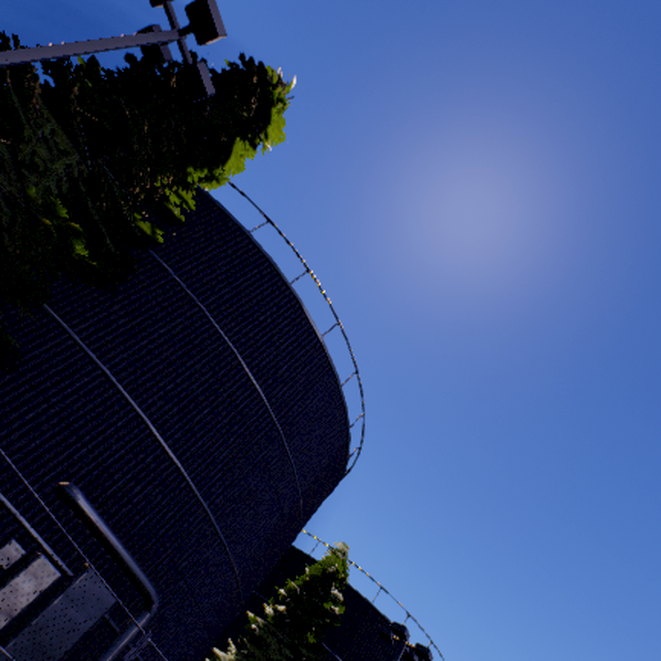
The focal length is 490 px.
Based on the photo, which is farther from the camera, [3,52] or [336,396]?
[336,396]

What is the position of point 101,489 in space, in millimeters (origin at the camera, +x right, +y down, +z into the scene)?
(-5141, 3580, 11102)

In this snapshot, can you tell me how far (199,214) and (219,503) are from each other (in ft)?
28.1

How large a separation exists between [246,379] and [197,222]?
199 inches

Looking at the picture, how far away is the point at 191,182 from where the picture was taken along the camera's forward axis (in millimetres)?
10952

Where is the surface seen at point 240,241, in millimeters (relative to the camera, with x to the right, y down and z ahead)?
(-2836, -2733, 15498)

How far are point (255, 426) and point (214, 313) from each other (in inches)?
136

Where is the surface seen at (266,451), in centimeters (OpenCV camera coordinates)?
(-193, 362, 1454)

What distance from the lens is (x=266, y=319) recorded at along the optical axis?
1502 cm

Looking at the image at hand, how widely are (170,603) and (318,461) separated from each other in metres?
6.26

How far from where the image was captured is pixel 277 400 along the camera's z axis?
48.8 ft

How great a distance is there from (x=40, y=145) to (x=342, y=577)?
21.6 m

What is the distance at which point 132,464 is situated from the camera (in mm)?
11630

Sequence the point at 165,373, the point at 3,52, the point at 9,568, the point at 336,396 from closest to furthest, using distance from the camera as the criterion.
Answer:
the point at 3,52, the point at 9,568, the point at 165,373, the point at 336,396

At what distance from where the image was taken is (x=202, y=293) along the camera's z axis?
14.0m

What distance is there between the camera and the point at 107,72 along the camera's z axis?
36.4 ft

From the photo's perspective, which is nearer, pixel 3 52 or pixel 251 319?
pixel 3 52

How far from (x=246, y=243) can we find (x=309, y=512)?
9994 mm

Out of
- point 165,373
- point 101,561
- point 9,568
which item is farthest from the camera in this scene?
point 165,373

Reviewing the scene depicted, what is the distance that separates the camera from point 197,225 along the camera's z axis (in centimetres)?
1508

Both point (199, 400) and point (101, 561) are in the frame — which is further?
point (199, 400)

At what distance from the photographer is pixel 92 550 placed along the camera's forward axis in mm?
10784

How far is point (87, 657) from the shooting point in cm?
1073
